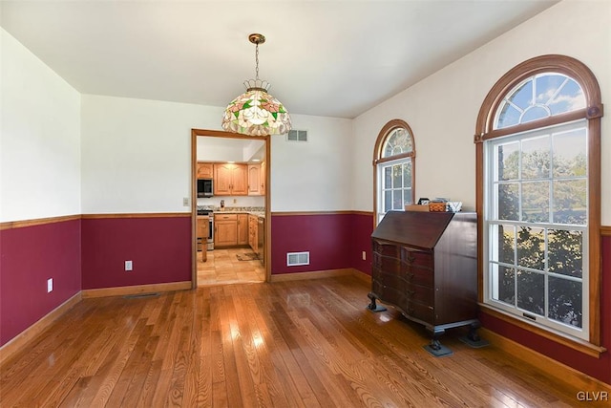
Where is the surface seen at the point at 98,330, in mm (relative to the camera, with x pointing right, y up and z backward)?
(-1944, -1185, -2707)

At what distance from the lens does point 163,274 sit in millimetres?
3883

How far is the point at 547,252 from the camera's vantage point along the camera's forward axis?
2098 millimetres

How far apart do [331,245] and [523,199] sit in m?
2.78

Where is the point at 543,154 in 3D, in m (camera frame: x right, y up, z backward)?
(1.77, 0.37, -2.14)

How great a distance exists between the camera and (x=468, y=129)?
8.63 feet

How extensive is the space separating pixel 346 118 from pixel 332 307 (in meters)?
2.94

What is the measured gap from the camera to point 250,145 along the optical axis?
281 inches

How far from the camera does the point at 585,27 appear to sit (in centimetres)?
182

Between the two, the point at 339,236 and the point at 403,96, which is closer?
the point at 403,96

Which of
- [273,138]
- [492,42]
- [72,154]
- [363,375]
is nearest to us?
[363,375]

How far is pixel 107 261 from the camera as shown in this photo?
3670 mm

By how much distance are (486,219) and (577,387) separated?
124cm

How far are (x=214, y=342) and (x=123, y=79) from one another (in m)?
2.89

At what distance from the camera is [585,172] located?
1.88 metres

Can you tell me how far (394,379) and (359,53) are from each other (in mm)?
2624

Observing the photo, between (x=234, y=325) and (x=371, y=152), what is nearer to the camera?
(x=234, y=325)

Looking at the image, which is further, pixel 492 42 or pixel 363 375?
pixel 492 42

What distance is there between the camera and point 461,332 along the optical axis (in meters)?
2.62

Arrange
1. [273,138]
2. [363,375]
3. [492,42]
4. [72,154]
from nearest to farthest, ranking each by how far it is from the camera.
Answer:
[363,375], [492,42], [72,154], [273,138]

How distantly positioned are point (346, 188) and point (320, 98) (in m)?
1.55

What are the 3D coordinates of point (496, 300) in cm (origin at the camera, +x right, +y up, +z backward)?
(165, -83, -247)

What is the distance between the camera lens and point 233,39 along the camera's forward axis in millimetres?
2348
